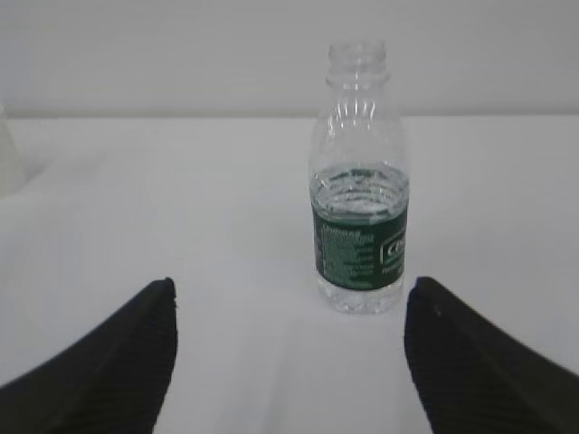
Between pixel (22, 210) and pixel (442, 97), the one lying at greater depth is pixel (442, 97).
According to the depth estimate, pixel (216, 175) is 0.475 meters from the camera.
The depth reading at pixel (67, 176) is 0.504 meters.
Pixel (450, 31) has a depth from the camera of 0.510 meters.
